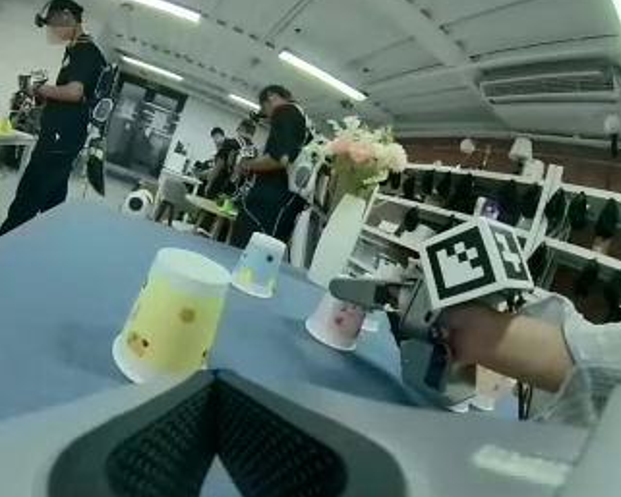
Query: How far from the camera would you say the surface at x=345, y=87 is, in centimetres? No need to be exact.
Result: Roughly 343 centimetres
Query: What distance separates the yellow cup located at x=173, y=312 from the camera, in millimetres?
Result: Roughly 163 millimetres
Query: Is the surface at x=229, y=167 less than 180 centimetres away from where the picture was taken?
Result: No
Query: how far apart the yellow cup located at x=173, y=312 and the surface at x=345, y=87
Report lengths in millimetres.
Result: Roughly 3874 millimetres
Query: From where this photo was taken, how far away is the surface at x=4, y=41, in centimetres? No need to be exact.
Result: Roughly 202 centimetres
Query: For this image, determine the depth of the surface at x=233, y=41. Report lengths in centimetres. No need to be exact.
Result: Roughly 351 centimetres
